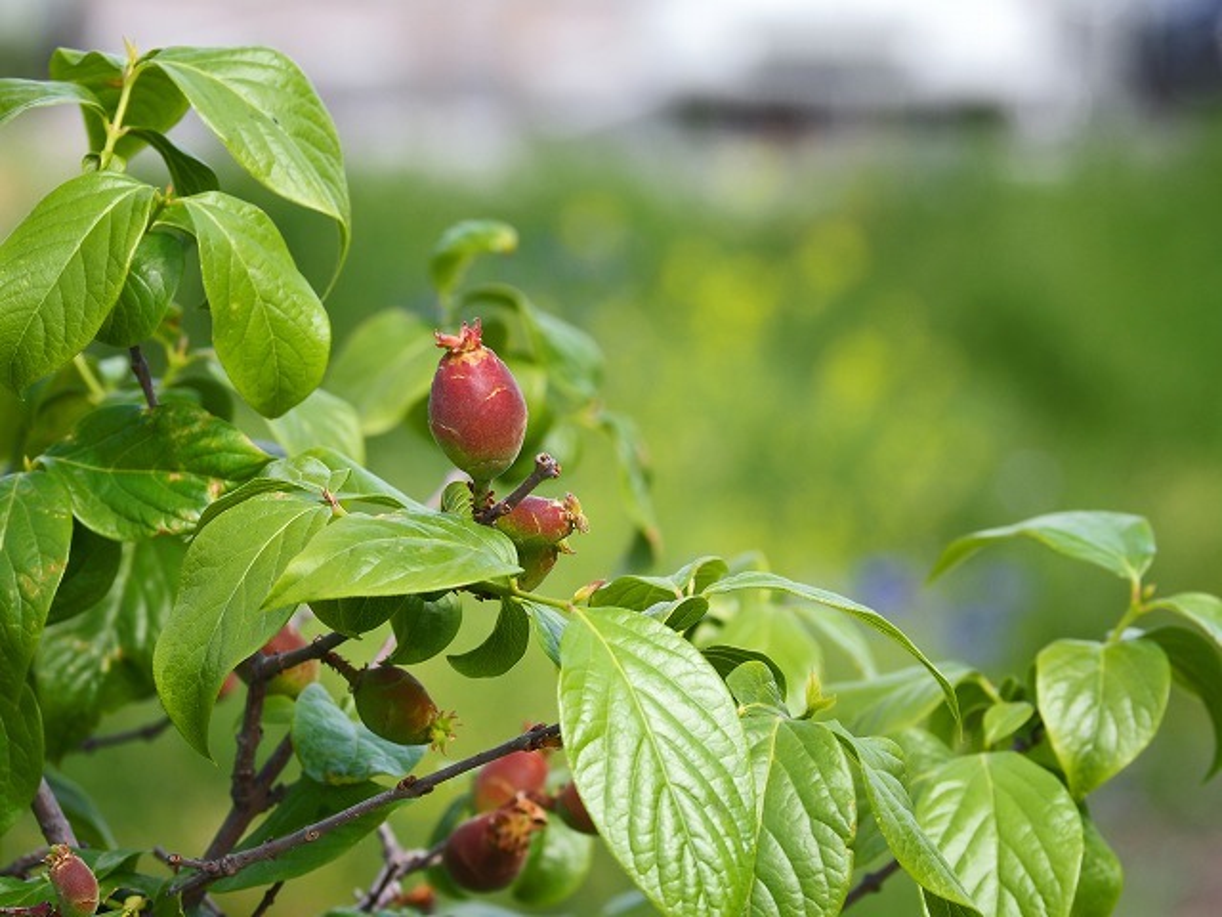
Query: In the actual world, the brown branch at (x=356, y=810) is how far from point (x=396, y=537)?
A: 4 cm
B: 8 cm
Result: B
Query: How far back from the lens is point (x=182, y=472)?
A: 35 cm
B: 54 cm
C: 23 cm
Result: B
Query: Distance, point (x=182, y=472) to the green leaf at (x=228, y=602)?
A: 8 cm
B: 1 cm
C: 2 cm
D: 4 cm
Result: A
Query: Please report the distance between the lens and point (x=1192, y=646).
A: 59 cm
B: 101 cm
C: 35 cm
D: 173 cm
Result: A
